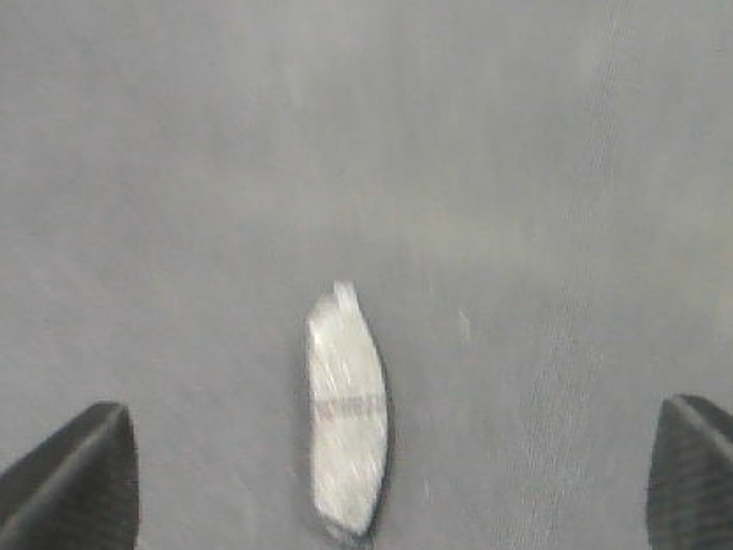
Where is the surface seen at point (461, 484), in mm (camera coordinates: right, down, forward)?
(43, 94, 395)

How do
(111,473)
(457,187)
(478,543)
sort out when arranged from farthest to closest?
(457,187) → (478,543) → (111,473)

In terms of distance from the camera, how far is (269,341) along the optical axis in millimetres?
427

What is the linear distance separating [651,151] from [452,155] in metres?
0.10

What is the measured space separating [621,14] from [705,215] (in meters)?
0.13

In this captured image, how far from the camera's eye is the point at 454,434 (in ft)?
1.32

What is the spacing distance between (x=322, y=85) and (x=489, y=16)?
0.10 m

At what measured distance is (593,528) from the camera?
1.262 feet

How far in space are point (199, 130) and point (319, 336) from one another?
14.2 cm

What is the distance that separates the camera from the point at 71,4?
0.51 m

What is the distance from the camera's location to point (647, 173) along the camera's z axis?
44.5 centimetres

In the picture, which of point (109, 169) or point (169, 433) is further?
point (109, 169)

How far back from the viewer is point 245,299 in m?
0.44

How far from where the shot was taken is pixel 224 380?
1.382 ft

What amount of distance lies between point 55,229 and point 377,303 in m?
0.17

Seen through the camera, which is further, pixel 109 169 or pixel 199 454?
pixel 109 169

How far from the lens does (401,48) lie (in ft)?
1.59

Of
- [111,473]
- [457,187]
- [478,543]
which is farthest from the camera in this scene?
[457,187]

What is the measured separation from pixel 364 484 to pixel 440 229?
134 mm

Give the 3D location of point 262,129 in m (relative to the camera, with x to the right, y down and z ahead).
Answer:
(-0.057, -0.080, 0.472)

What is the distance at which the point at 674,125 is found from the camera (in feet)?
1.49

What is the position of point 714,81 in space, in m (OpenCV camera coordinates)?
(0.188, -0.104, 0.461)
